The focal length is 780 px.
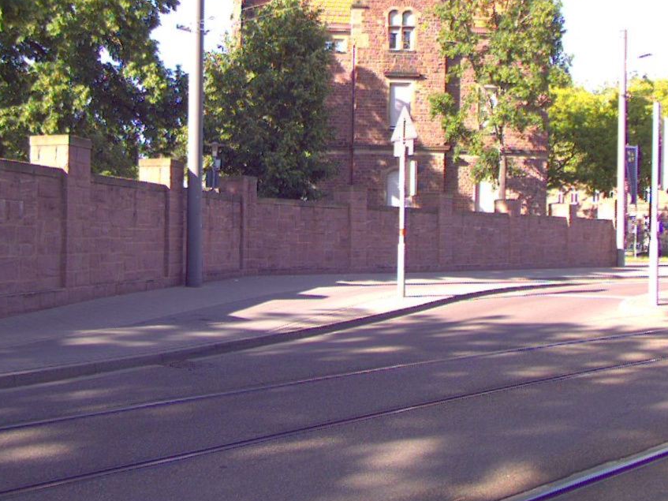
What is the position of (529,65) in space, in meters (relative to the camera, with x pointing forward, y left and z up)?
(38.34, -8.96, 8.38)

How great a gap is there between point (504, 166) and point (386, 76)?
8.04 m

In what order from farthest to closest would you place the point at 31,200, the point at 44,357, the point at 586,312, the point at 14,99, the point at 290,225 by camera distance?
the point at 14,99 → the point at 290,225 → the point at 586,312 → the point at 31,200 → the point at 44,357

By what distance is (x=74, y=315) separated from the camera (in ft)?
35.2

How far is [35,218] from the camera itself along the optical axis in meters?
11.6

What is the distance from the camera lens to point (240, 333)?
10.4m

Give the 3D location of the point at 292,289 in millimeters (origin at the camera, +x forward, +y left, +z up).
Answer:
(16577, 903, -782)

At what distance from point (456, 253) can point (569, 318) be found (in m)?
15.4

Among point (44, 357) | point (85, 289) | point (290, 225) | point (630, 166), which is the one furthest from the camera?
point (630, 166)

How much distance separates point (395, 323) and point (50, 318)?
5.50 metres

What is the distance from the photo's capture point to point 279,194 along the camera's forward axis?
2631 centimetres

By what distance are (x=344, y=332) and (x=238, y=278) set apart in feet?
23.3

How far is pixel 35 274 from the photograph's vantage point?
38.3 ft

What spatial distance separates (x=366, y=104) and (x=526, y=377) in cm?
3662

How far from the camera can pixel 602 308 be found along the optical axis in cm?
1588

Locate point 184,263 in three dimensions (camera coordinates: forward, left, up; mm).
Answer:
(16734, 3279, -269)

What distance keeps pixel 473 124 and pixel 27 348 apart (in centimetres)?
3556

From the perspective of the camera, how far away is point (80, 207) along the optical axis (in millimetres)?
12704

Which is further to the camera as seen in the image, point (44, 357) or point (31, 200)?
point (31, 200)

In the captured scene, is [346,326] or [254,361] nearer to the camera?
[254,361]

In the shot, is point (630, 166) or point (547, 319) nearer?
point (547, 319)

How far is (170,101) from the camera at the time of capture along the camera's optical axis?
3387 centimetres

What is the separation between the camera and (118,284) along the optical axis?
1420 centimetres
